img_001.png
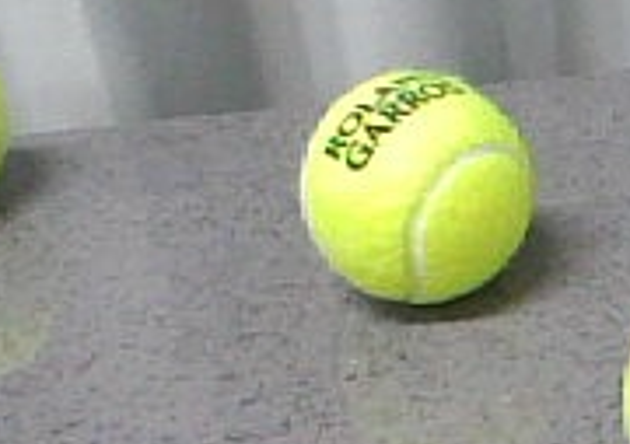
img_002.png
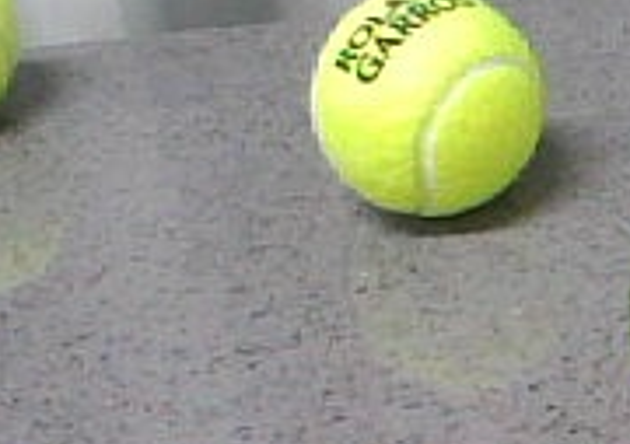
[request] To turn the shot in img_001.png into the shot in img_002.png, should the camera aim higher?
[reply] No.
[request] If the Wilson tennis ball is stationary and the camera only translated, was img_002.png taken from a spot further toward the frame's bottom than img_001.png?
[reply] Yes.
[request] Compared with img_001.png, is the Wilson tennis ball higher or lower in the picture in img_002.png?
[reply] Higher.
